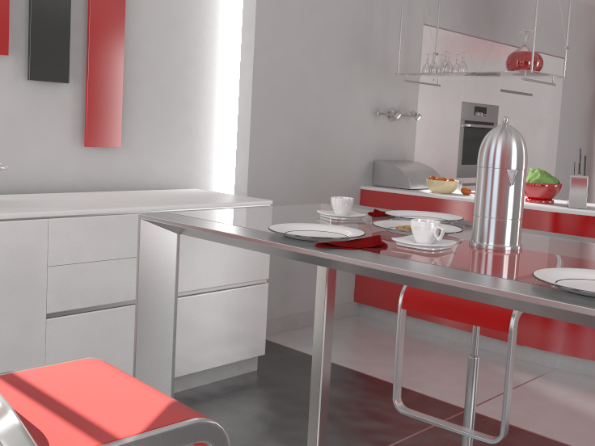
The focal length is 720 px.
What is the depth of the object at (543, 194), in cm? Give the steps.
Endpoints: (525, 189), (559, 191)
Physical size: about 20.4 cm
Apparent size = sqrt((559 - 525)^2 + (191 - 189)^2) = 34 px
Distance from the camera = focal length * physical size / apparent size = 720 * 20.4 / 34 = 432.0 cm
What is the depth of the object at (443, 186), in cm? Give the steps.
Endpoints: (426, 183), (459, 185)
Physical size: about 20.6 cm
Apparent size = sqrt((459 - 426)^2 + (185 - 183)^2) = 33 px
Distance from the camera = focal length * physical size / apparent size = 720 * 20.6 / 33 = 449.5 cm
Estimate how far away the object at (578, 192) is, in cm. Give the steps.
Endpoints: (579, 175), (576, 208)
Physical size: about 18.8 cm
Apparent size = sqrt((579 - 576)^2 + (208 - 175)^2) = 33 px
Distance from the camera = focal length * physical size / apparent size = 720 * 18.8 / 33 = 410.2 cm
